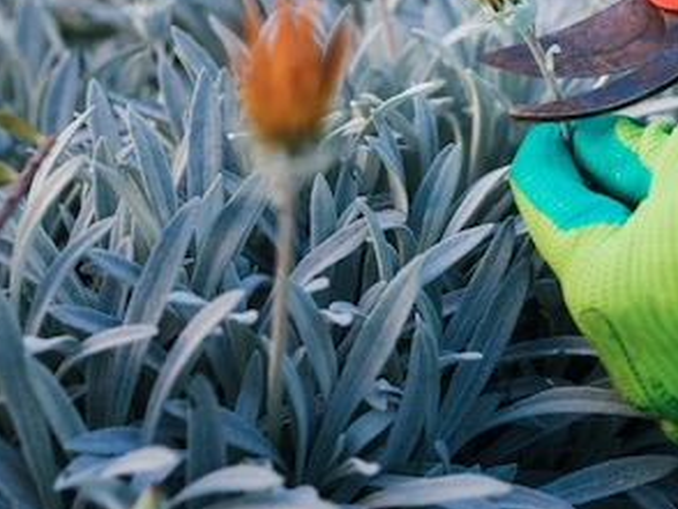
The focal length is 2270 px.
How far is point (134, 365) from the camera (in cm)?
69.1
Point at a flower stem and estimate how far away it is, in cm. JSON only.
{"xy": [280, 286], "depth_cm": 62.9}
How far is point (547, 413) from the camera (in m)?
0.745
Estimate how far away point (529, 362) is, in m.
0.776
